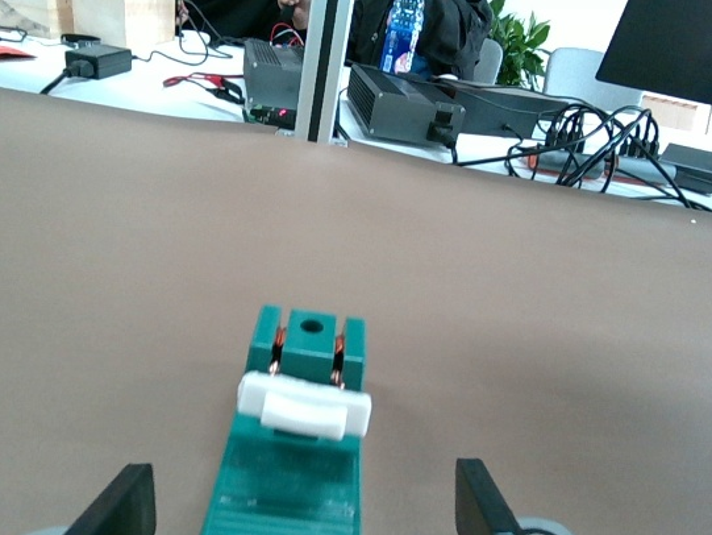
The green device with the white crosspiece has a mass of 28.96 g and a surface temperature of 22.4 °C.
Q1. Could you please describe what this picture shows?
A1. A green device with a white crosspiece and copper-coloured parts sits on a brown surface between two dark gripper fingers, with a white table of electronic boxes, cables and a bottle in the background.

Q2. Order the surface at (x=541, y=257) and the point at pixel (x=290, y=497) by distance to the camera: which is closest?
A2. The point at pixel (x=290, y=497) is in front.

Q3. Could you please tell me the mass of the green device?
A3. The green device has a mass of 28.96 g.

Q4. Please report the distance between the lens and the surface at (x=431, y=108).
A4. Looks like 62.7 cm.

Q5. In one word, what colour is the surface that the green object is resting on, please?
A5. Brown

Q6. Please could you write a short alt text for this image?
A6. A green and white device on a brown surface in front of a cluttered electronics bench.

